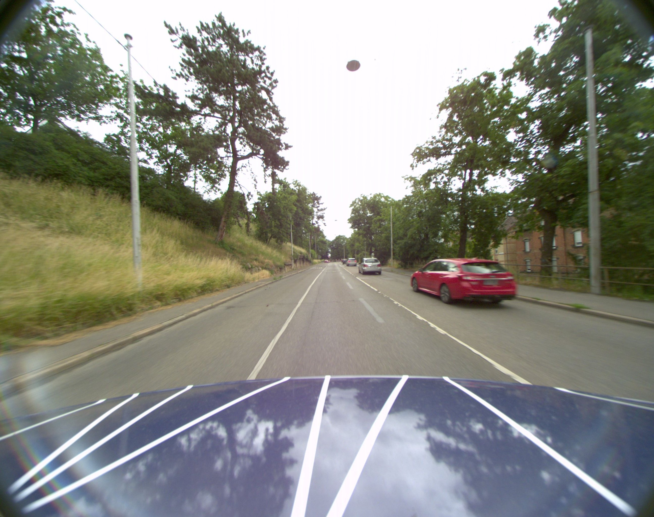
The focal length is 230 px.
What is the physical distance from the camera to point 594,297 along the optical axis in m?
7.54

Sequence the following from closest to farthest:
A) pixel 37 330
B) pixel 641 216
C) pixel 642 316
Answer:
pixel 37 330
pixel 642 316
pixel 641 216

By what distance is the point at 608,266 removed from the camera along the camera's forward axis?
8189 mm

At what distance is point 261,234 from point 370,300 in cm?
2469

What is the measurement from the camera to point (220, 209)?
24.0 metres

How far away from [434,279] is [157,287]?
393 inches

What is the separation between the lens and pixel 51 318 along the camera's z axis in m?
4.94

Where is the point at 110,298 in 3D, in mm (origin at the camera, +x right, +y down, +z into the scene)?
(-5730, 973, 6043)

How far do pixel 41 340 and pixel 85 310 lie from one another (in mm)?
848

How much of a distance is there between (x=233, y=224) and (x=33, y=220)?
1535 cm

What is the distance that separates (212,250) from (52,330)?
1518 centimetres

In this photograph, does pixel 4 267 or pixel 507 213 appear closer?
pixel 4 267

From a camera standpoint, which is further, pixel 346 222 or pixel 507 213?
pixel 346 222

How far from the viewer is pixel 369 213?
186ft

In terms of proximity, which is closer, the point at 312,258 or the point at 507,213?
the point at 507,213

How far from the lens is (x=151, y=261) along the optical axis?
10668 millimetres

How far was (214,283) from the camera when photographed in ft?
36.4

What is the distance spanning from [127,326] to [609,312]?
12.8 m

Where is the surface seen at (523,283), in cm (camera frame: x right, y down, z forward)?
(471, 55, 555)

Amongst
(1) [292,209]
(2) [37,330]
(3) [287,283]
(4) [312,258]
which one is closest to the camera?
(2) [37,330]

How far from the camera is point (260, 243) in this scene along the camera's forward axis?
2944cm

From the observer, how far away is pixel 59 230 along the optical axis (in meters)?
10.6

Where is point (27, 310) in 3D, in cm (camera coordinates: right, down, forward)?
(-593, 98, 452)
